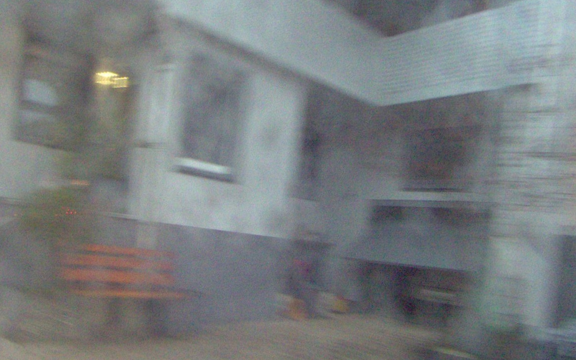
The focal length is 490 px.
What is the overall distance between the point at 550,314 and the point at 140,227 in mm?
6558

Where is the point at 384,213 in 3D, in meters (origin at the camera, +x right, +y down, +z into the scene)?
(2.17, 0.76, 11.72)

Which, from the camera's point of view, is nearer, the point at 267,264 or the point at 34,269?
the point at 34,269

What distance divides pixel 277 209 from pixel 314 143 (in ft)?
11.1

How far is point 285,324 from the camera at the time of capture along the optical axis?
7671mm

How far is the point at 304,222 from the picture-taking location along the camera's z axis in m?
10.4

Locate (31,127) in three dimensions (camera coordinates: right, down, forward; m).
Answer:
(-3.60, -0.73, 6.68)

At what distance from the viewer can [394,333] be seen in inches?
324

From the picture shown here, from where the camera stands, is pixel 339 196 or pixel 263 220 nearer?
pixel 263 220

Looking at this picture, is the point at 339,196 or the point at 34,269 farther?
the point at 339,196

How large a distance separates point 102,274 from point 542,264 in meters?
5.98

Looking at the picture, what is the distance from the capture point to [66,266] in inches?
206

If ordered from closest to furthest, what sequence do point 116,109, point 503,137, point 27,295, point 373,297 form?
point 27,295 < point 503,137 < point 116,109 < point 373,297

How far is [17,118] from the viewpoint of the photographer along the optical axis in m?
6.40

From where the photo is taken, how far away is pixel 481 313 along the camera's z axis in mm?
5590

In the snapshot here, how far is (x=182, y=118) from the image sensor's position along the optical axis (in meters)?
6.53

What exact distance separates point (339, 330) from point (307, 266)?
2503 mm

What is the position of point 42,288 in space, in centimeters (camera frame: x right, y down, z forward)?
(-262, 110, 493)

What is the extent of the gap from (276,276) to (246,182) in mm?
1540

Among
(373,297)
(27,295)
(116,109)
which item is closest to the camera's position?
(27,295)

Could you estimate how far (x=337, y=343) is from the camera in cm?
686

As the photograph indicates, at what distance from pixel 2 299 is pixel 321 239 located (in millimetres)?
6555

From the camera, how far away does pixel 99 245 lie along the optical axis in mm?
5425
